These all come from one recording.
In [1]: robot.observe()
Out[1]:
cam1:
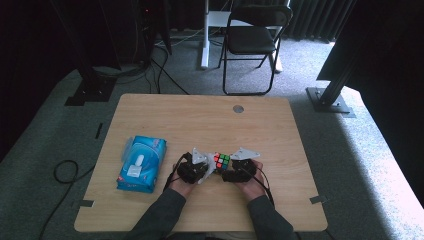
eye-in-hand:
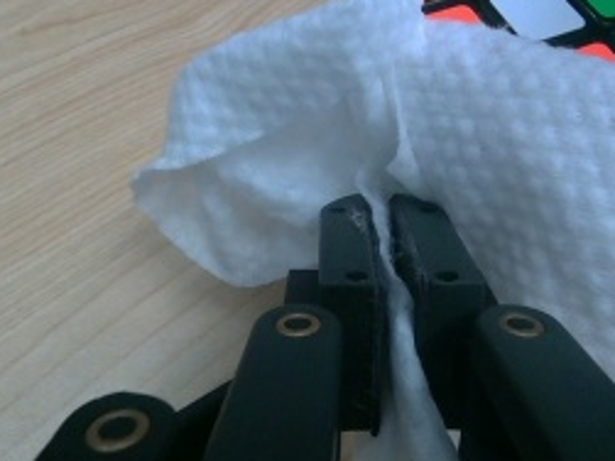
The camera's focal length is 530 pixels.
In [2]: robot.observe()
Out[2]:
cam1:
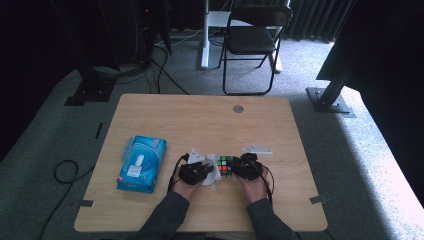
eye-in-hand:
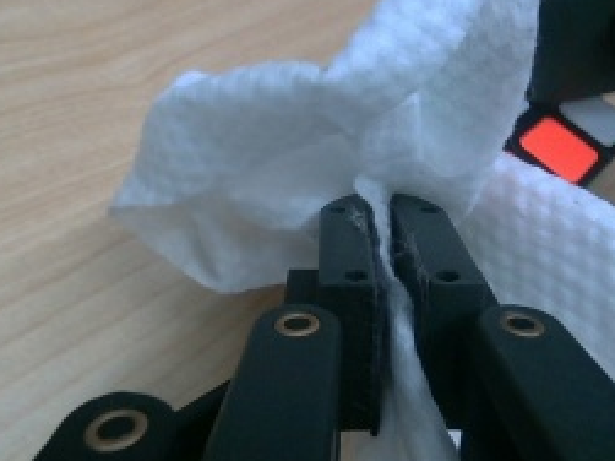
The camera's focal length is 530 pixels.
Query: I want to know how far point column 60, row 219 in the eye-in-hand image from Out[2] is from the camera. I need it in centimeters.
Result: 14.6
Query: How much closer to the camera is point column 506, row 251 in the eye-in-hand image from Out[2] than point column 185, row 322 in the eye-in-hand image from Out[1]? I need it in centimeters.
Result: 4.0
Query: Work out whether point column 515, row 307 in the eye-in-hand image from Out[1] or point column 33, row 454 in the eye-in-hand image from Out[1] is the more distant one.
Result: point column 33, row 454 in the eye-in-hand image from Out[1]
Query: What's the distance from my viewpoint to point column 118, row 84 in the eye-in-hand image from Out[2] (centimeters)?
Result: 17.7
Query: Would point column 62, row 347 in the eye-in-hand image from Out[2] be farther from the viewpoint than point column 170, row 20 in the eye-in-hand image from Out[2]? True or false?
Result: False
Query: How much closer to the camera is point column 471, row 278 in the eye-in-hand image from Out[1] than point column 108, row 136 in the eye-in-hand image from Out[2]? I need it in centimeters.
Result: 9.1
